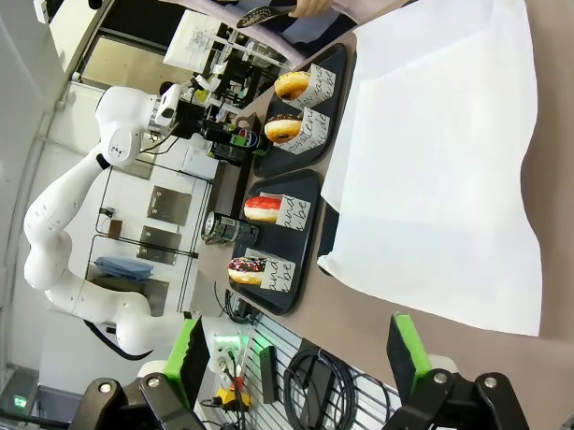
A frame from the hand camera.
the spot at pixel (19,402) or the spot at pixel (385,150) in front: spot at pixel (385,150)
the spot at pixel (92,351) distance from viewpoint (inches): 131
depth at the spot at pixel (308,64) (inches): 29
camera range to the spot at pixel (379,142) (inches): 17
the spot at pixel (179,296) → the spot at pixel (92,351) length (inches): 52
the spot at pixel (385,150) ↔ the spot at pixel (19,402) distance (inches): 177
